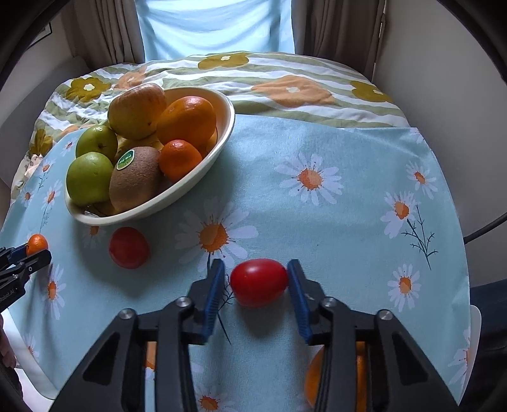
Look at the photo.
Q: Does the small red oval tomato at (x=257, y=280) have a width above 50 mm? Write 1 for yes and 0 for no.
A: 0
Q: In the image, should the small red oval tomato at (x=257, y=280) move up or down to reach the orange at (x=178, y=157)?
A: up
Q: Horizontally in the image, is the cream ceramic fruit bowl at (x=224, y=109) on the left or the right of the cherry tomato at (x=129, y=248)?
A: right
